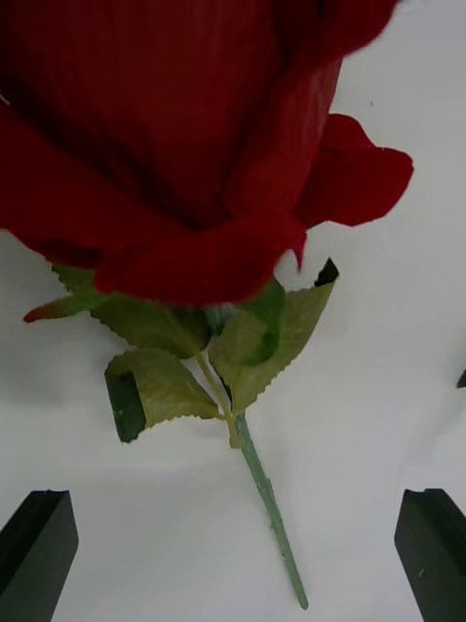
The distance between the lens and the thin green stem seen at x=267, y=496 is 177 mm.
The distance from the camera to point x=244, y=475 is 169 mm.
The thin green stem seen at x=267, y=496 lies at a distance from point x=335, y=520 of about 53 mm.
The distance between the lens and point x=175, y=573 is 187 mm.
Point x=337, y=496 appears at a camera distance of 194 mm.
